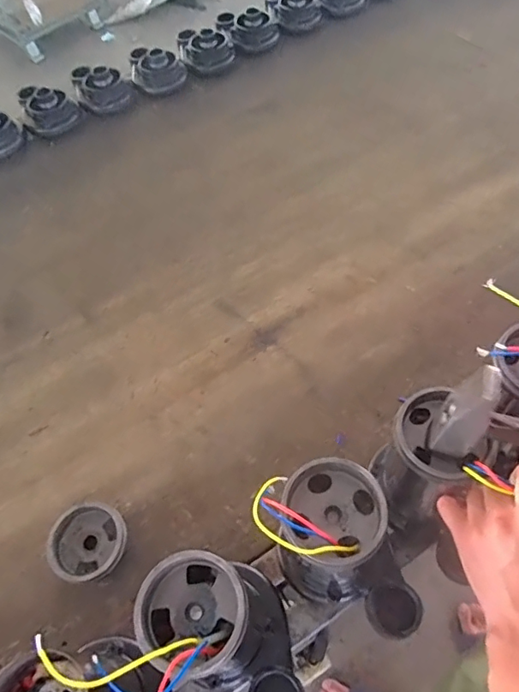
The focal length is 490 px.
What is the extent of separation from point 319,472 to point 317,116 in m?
0.805

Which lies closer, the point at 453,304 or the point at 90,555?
the point at 90,555

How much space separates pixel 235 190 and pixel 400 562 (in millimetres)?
675

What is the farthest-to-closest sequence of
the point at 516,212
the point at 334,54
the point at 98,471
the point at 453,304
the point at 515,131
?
the point at 334,54
the point at 515,131
the point at 516,212
the point at 453,304
the point at 98,471

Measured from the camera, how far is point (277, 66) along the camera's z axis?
111.1cm

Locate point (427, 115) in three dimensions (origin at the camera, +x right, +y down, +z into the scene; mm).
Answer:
(331, -454, 970)

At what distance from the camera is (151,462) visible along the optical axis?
66.1 centimetres

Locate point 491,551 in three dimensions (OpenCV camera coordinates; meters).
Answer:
(0.190, 0.169, 0.405)

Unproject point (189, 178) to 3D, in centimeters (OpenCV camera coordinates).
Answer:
(-13.4, -32.2, 95.0)

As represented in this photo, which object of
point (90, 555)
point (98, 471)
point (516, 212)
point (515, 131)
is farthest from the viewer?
point (515, 131)

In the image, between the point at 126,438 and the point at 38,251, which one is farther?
the point at 38,251

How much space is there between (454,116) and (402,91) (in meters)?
0.123

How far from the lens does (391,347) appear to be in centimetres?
71.4

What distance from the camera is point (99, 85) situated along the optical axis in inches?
43.03

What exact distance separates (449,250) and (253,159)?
41.1cm

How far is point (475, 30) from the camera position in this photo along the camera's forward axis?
3.692ft

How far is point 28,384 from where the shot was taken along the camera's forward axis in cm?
75.7

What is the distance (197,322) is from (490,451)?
1.556 feet

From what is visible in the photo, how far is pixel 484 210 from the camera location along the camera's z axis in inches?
33.31

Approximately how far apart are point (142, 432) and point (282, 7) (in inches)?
43.62

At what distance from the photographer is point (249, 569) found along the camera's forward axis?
0.555 meters

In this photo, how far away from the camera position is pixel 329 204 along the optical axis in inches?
35.09

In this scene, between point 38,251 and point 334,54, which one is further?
point 334,54
